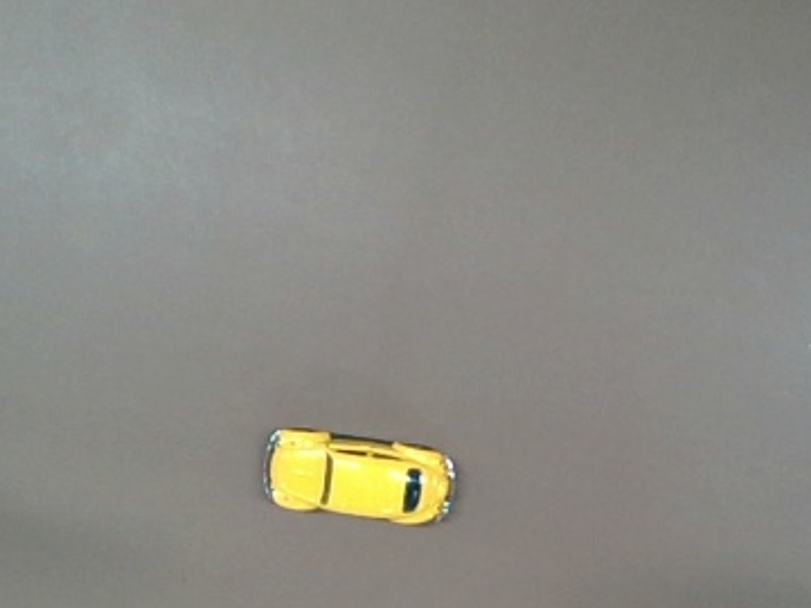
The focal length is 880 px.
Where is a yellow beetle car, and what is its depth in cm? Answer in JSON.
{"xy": [321, 469], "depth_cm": 50.5}
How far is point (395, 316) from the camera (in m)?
0.523
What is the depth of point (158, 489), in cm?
54.4
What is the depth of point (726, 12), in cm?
49.1
